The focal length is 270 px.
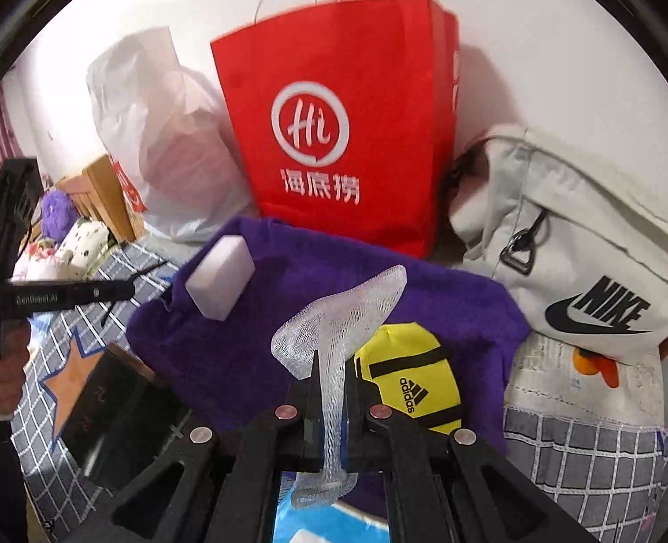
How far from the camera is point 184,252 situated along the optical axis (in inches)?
14.20

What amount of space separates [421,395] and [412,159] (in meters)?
0.18

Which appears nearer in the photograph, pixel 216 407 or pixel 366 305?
pixel 366 305

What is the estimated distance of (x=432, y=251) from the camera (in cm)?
30.1

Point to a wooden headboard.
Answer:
[106,192]

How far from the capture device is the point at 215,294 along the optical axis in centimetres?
24.0

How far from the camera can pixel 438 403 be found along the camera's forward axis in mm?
162

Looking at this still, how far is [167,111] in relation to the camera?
0.24 m

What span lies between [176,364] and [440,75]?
0.34 metres

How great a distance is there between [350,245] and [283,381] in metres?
0.15

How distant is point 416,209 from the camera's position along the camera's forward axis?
0.766ft

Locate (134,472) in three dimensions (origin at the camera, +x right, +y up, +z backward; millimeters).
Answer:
(-172, -168, -134)

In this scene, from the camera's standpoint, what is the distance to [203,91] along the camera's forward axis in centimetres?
34.1

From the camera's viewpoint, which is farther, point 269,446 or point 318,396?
point 318,396

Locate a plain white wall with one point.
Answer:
[525,55]

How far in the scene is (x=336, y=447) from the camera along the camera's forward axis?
0.278ft

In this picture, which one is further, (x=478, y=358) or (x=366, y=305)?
(x=478, y=358)

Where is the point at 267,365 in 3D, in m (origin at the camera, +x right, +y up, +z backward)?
(-0.059, -0.082, -0.224)

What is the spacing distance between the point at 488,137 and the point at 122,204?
99.4 cm
